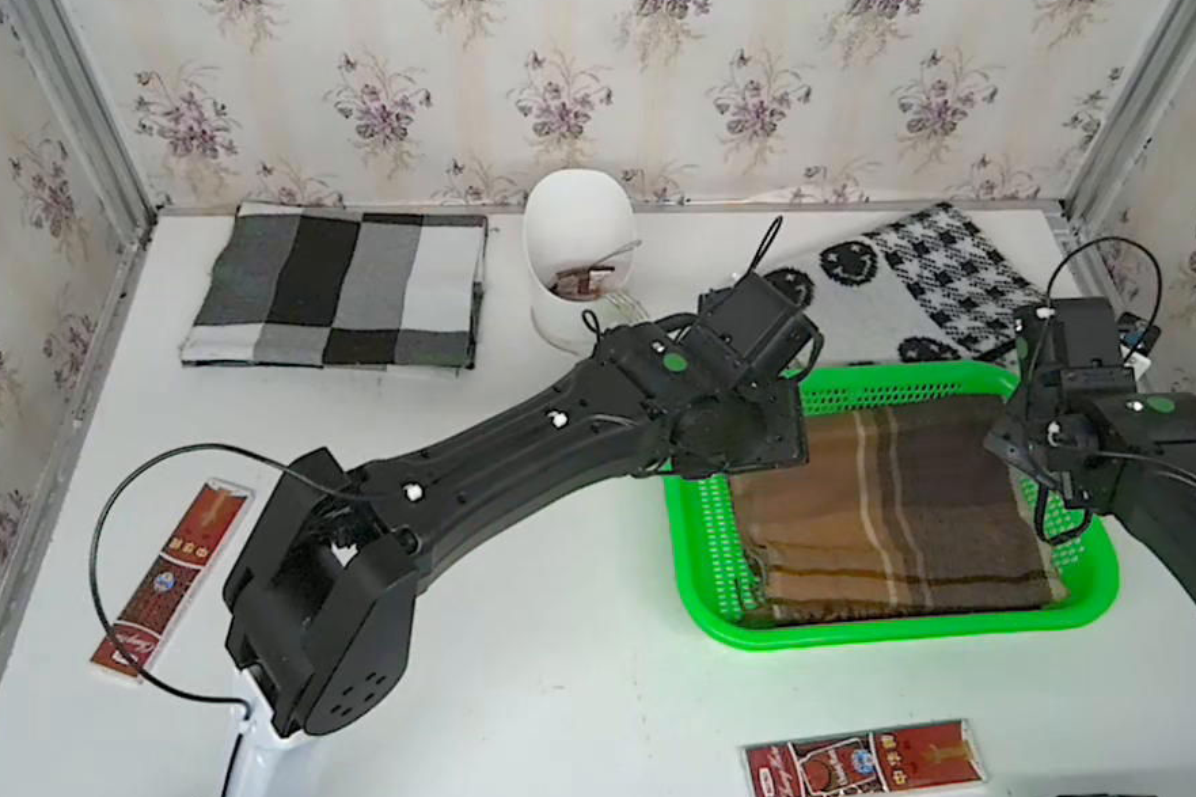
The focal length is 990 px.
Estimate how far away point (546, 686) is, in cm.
86.7
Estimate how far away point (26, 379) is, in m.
1.030
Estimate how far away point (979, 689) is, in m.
0.853
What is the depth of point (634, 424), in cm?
58.1
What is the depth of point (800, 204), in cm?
127.0
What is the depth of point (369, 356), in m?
1.066
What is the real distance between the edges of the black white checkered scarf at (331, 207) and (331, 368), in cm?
22.2
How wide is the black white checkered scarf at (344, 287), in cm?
31.0
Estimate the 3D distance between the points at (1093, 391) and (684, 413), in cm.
27.9
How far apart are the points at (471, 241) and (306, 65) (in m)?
0.272
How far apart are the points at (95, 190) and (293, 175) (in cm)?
23.0
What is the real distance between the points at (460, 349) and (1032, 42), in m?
0.720
